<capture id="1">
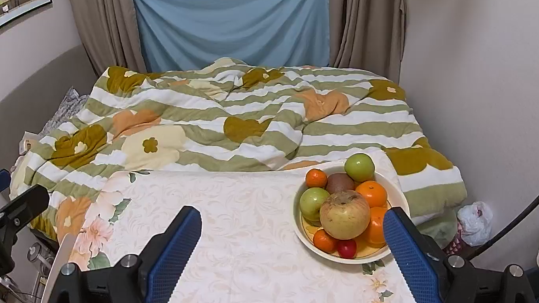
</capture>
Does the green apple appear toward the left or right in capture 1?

Right

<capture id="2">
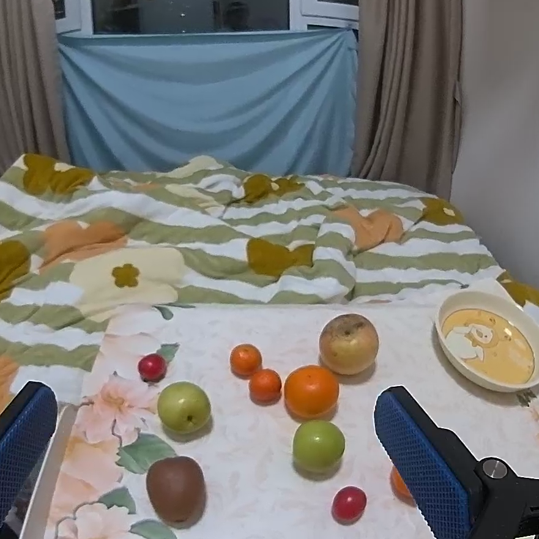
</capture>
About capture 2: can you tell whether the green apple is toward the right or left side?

Left

